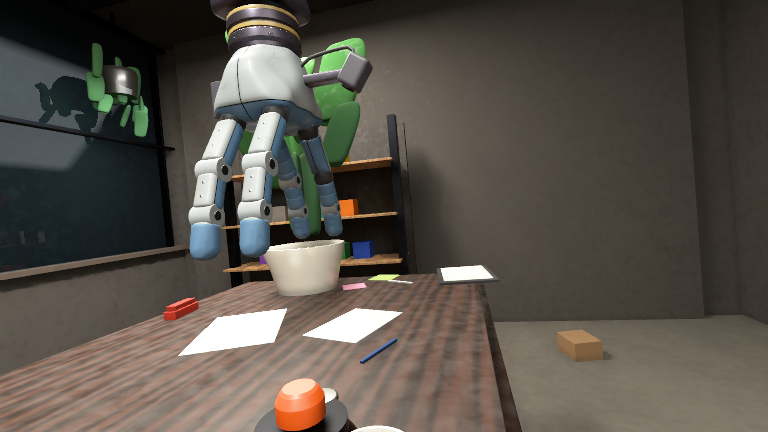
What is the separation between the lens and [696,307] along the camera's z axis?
280.0 centimetres

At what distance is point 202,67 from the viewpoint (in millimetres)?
3665

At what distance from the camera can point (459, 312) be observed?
1.071 metres

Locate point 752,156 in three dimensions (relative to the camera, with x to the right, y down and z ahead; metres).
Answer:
(2.682, -0.433, 2.581)

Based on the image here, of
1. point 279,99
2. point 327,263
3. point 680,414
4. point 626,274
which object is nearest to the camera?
point 279,99

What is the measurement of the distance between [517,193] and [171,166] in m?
3.592

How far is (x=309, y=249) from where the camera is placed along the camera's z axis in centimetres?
144.3

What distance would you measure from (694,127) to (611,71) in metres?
0.787

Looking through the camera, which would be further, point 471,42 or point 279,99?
point 471,42

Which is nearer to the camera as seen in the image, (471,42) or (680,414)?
(680,414)

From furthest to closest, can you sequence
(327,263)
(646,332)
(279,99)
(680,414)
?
(646,332)
(680,414)
(327,263)
(279,99)

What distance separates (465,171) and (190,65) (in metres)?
3.030

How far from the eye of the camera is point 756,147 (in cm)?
254.0

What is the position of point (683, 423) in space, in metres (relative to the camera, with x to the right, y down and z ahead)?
(1.350, 0.936, 1.599)

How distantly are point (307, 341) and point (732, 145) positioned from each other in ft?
11.642

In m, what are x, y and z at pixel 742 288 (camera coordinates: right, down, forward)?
(2.810, 0.568, 2.780)

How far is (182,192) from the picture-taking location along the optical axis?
12.687 ft

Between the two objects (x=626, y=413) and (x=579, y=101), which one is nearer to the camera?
(x=626, y=413)

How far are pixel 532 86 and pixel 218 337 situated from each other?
9.827 ft

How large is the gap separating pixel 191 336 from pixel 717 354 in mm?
2926

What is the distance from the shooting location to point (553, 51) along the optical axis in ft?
9.680

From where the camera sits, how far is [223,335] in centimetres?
104.0

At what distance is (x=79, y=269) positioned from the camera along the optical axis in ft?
9.231
